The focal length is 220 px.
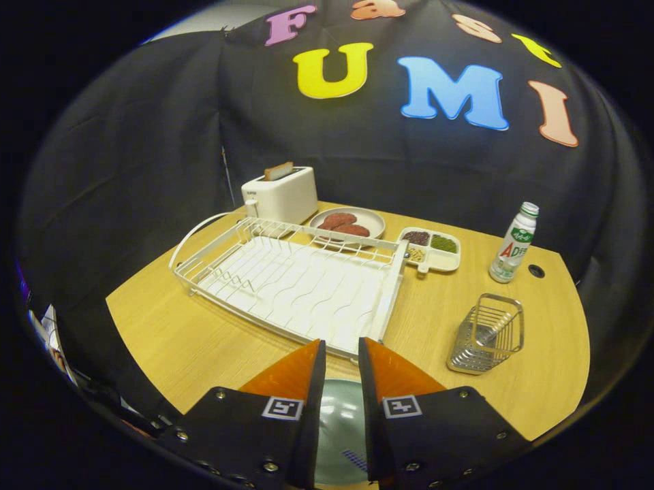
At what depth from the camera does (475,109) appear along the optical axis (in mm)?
419

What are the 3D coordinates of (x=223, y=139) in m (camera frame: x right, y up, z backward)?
(-0.495, 0.568, -0.851)

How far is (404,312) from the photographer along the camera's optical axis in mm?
337

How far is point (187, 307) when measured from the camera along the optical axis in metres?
0.382

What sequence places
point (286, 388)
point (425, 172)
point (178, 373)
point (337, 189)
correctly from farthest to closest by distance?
point (337, 189)
point (425, 172)
point (178, 373)
point (286, 388)

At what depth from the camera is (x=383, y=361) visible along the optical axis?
0.344 ft

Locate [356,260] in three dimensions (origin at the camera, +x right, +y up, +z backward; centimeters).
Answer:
(6.0, -3.5, -44.7)

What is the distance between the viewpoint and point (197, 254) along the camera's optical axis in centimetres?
42.0

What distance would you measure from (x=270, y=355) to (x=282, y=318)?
7.4 centimetres

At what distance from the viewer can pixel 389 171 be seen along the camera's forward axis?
67.2 cm

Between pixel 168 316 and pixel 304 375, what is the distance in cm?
42.9

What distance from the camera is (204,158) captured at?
789mm

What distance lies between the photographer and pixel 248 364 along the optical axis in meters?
0.270

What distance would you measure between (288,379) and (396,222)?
0.592m

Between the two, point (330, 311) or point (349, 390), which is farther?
point (330, 311)

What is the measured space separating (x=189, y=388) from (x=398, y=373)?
336mm

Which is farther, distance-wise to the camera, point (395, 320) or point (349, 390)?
point (395, 320)

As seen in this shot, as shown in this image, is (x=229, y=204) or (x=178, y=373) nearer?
(x=178, y=373)

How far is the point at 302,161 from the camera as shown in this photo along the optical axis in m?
0.782

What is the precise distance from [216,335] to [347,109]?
2.563 feet

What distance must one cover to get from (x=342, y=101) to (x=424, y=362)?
0.813 m

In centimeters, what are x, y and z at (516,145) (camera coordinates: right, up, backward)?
(55.0, 35.4, -41.4)

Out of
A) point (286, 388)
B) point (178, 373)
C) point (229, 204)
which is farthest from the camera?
point (229, 204)
